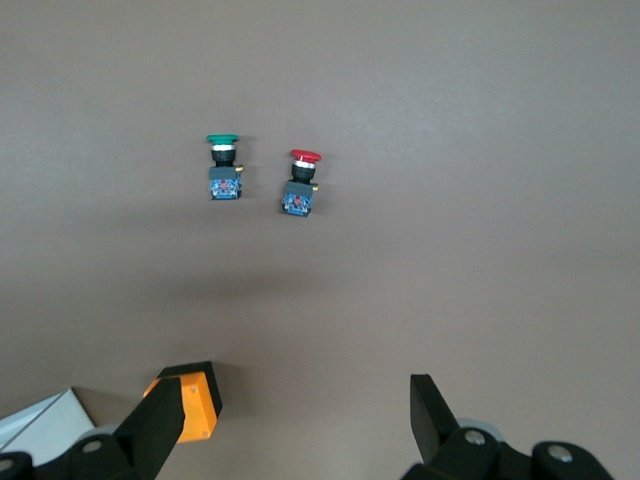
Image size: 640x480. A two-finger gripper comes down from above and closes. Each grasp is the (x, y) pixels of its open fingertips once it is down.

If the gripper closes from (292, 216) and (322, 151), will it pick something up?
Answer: Yes

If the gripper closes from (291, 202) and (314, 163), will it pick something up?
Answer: No

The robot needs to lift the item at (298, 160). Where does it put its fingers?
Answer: [[280, 178], [325, 186]]

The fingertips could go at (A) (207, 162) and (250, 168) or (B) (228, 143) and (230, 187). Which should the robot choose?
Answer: A

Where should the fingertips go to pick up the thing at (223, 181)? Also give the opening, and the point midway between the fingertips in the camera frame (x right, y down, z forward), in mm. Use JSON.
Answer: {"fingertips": [[206, 167], [251, 167]], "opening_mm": 57, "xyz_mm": [-118, -94, 488]}

